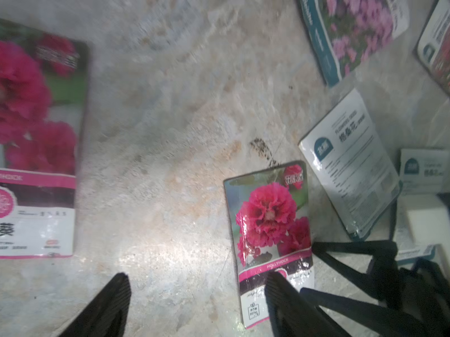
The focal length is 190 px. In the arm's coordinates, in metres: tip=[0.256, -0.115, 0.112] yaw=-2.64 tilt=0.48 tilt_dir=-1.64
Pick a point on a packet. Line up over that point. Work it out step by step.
Packet: pixel (267, 194)
Spot straight below the gripper: (169, 216)
Error right in the picture ≈ 0.113 m
Error up in the picture ≈ 0.015 m
Picture right, in the arm's axes = (cos(yaw), sin(yaw)) = (cos(-2.64), sin(-2.64)) = (-0.877, -0.481)
Picture up, in the arm's axes = (-sin(yaw), cos(yaw)) = (0.481, -0.877)
Move = error right × picture right + error up × picture up = 0.113 × (-0.877, -0.481) + 0.015 × (0.481, -0.877) = (-0.092, -0.068) m
New position = tip + move = (0.256, -0.115) + (-0.092, -0.068) = (0.164, -0.183) m
Distance to move = √((-0.092)² + (-0.068)²) = 0.114 m
Lined up before the move (within 0.02 m)? 0.114 ≥ 0.02, so no
